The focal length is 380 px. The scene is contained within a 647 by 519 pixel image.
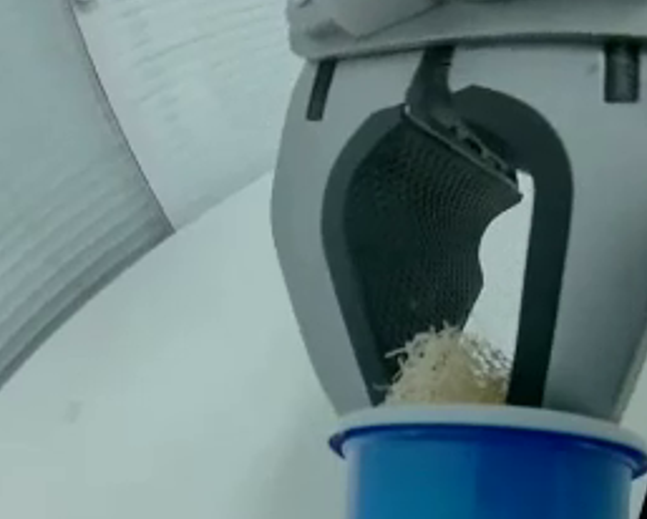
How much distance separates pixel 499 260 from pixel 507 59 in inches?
11.83

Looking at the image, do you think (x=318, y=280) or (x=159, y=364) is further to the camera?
(x=159, y=364)

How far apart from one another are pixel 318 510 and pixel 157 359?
0.220m

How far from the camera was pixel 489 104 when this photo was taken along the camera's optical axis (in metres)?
0.065

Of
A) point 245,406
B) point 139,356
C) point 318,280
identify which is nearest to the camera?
point 318,280

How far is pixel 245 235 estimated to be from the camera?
19.14 inches

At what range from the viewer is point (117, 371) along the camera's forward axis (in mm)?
361

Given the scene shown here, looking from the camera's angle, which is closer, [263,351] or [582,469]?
[582,469]

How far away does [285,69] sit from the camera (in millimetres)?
659

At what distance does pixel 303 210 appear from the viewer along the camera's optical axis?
3.74 inches

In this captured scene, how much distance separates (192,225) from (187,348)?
0.244 metres

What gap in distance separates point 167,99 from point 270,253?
28.6 centimetres

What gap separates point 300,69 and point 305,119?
65.1cm

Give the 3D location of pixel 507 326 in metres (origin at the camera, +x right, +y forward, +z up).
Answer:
(0.140, 0.267, -0.048)

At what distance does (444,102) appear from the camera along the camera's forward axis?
8.1cm

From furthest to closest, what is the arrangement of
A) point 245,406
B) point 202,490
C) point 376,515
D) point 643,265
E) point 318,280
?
point 245,406
point 202,490
point 318,280
point 376,515
point 643,265

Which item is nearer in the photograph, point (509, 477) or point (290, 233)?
point (509, 477)

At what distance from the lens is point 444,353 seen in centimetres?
7.4

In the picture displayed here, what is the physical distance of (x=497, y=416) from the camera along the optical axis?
0.196ft

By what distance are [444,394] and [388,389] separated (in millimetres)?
15

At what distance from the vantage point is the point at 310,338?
0.309ft

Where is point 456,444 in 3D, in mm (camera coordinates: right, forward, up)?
(24, 63, -35)

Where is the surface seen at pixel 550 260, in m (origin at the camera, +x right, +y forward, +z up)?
(0.036, 0.055, 0.001)
